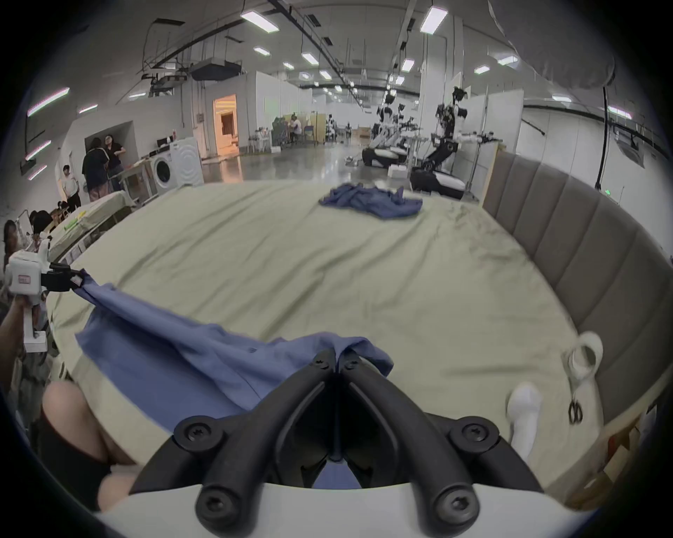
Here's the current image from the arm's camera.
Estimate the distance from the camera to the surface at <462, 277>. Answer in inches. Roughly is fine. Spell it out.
Sixteen inches
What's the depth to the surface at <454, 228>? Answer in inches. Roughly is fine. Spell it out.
Twenty-four inches
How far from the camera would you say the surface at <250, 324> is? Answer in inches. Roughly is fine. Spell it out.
Twelve inches
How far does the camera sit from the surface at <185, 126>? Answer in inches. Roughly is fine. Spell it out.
One hundred eighty-two inches
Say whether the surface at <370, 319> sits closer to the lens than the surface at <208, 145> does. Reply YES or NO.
YES
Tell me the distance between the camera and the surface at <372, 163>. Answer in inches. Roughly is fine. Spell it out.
One hundred forty inches
